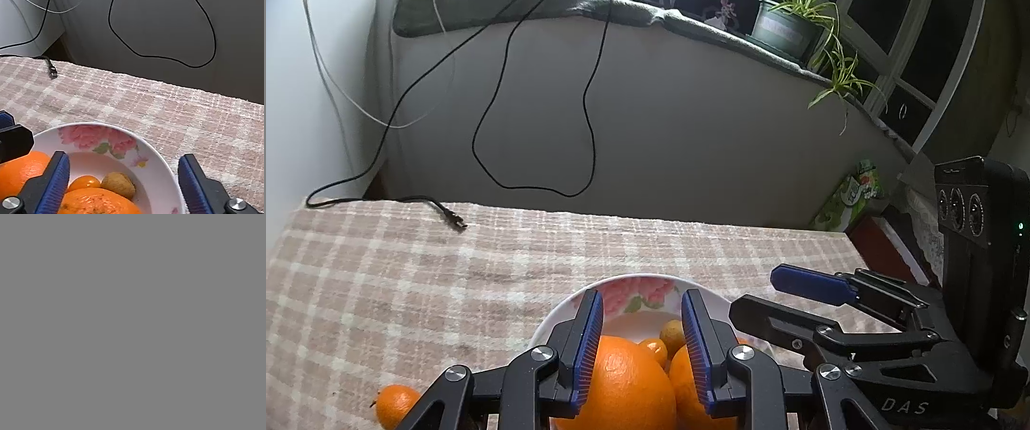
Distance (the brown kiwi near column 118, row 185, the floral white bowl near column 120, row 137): 1.7 in
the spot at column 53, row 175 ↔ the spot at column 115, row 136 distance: 4.2 in
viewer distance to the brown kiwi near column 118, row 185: 6.9 in
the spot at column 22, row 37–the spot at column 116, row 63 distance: 11.0 in
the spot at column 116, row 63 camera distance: 26.9 in
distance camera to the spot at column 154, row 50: 23.1 in
